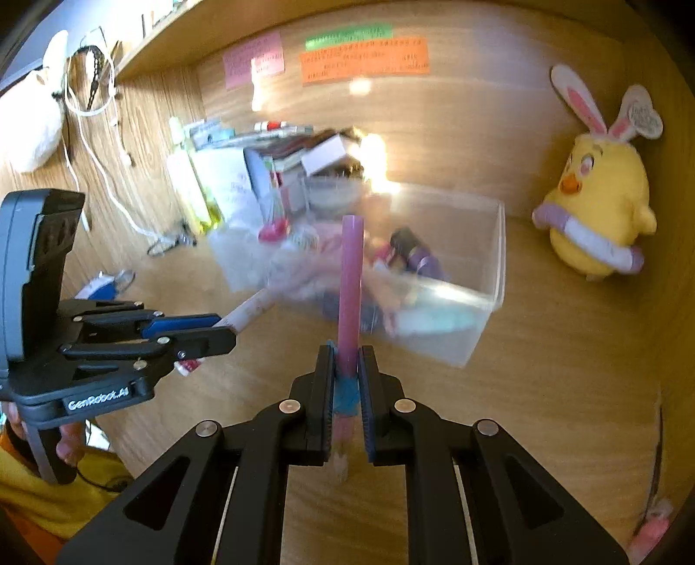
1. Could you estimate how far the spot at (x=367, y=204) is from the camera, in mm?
314 mm.
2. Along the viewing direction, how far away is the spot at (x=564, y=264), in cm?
Roughly 25.6 cm.
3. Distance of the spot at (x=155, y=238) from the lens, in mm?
430 mm, roughly.
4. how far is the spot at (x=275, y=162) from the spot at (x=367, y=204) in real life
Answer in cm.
Looks like 15.7 cm.
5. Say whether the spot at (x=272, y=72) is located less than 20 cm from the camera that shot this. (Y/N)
N
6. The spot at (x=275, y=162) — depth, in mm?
About 354 mm.
